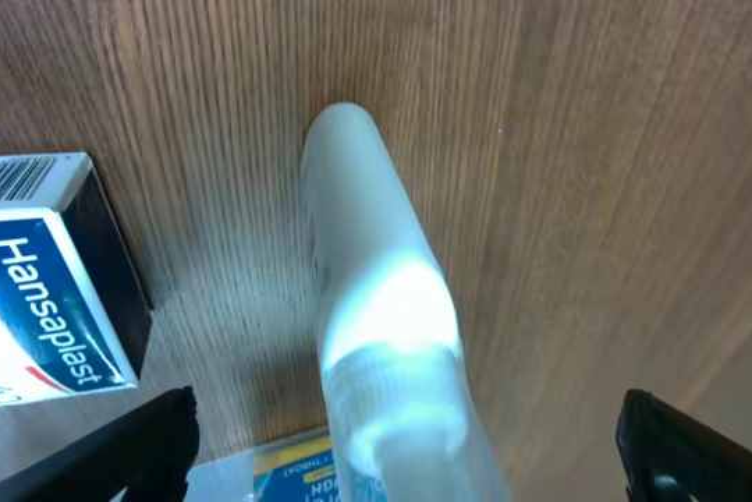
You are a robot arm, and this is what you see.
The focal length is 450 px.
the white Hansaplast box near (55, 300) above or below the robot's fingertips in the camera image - Above.
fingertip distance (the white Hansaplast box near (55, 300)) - 11.5 cm.
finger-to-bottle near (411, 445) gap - 1.5 cm.
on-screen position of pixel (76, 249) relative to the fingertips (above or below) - Above.
